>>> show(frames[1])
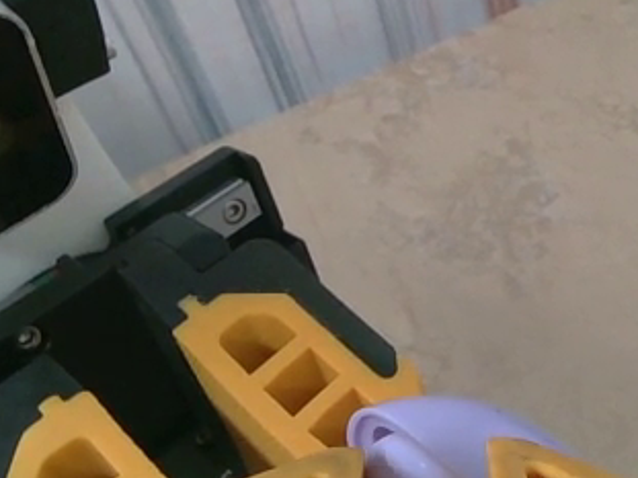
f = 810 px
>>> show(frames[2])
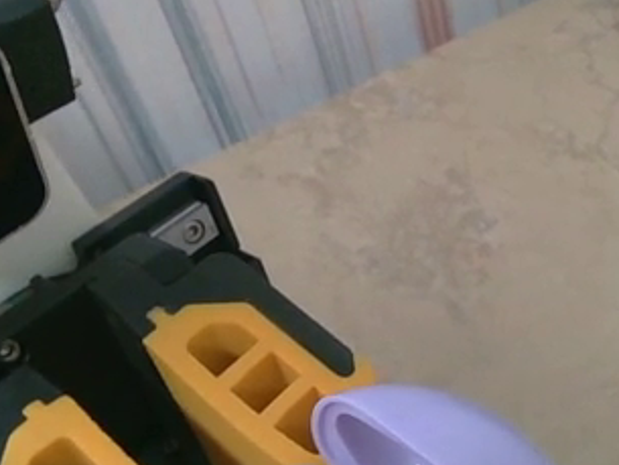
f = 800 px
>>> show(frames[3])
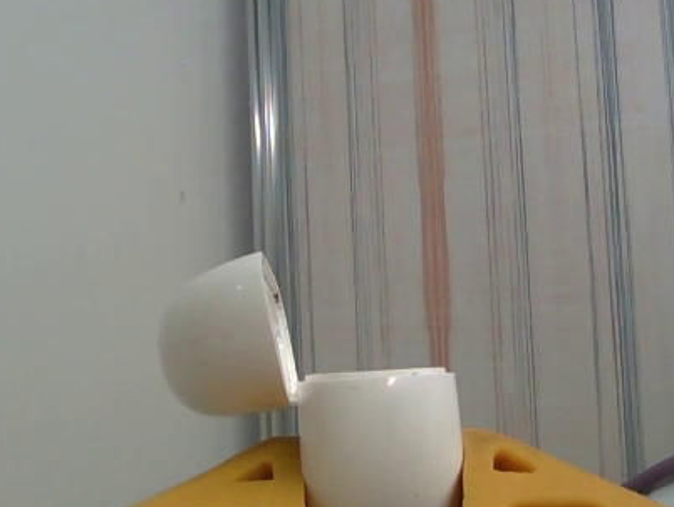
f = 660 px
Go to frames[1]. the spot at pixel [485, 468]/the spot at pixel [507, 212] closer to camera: The spot at pixel [485, 468].
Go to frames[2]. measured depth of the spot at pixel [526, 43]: 67.9 centimeters.
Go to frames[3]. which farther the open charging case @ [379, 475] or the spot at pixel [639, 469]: The spot at pixel [639, 469].
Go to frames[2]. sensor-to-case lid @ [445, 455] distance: 10.6 centimeters.
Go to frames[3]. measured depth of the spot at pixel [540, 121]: 76.5 centimeters.
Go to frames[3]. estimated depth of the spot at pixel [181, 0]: 90.4 centimeters.
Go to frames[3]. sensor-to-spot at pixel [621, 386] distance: 71.6 centimeters.
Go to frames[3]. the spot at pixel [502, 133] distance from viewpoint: 79.0 centimeters.
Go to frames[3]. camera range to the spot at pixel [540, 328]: 76.4 centimeters.
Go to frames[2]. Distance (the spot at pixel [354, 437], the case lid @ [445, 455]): 1.7 centimeters.
